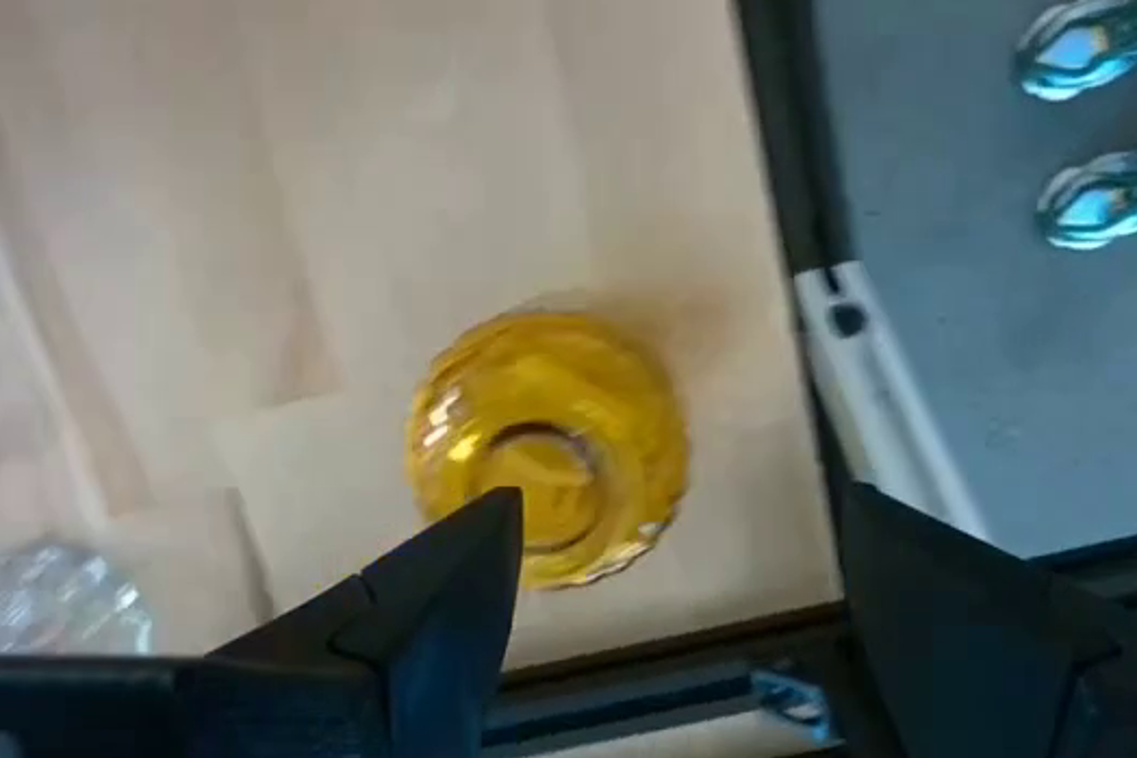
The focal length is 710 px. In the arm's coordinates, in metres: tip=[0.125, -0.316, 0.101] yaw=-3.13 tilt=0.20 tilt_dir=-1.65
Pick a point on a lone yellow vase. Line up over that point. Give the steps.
Lone yellow vase: pixel (550, 444)
Where the gripper would land: (673, 469)
Error right in the image ≈ -0.024 m
Error up in the image ≈ 0.007 m
Image right, in the arm's axes = (cos(yaw), sin(yaw)) = (cos(-3.13), sin(-3.13)) = (-1.000, -0.012)
Image up, in the arm's axes = (-sin(yaw), cos(yaw)) = (0.012, -1.000)
Move = error right × image right + error up × image up = -0.024 × (-1.000, -0.012) + 0.007 × (0.012, -1.000) = (0.024, -0.007) m
Goal = tip + move = (0.125, -0.316) + (0.024, -0.007) = (0.149, -0.323) m
Length of the move = √(0.024² + (-0.007)²) = 0.025 m
Lined up already (within 0.02 m)? 0.025 ≥ 0.02, so no
